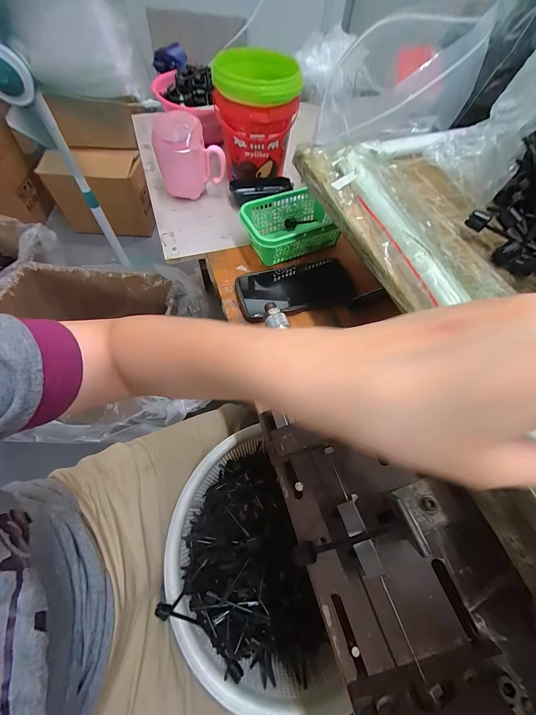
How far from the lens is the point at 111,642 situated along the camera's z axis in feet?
0.93

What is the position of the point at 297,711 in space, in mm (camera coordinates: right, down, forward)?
(36, 429, 324)

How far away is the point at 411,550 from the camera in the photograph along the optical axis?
0.21 m

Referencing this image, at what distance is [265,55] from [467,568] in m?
0.72

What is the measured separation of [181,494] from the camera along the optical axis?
0.41 meters

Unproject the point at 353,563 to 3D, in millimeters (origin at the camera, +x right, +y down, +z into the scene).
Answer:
(70, 169, 219)

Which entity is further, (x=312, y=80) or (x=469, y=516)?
(x=312, y=80)

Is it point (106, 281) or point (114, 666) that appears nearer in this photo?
point (114, 666)

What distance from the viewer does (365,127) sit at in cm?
36.0

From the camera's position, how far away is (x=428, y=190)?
0.942 ft

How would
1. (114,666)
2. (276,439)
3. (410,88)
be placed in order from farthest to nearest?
(410,88), (114,666), (276,439)

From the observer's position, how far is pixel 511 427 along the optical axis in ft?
0.26

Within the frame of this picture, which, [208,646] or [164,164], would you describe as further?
[164,164]

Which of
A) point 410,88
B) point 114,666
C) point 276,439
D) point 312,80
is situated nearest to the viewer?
point 276,439

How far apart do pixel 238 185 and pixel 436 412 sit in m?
0.52

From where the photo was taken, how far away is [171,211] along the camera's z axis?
471 millimetres

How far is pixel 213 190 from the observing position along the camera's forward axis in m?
0.49

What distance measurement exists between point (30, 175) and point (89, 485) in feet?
5.45

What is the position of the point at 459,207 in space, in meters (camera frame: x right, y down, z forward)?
(0.198, -0.155, 0.276)

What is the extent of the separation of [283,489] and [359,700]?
137 millimetres

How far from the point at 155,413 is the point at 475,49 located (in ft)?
2.46

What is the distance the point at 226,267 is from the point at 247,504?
1.196ft

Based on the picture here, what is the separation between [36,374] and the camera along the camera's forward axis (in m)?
0.17
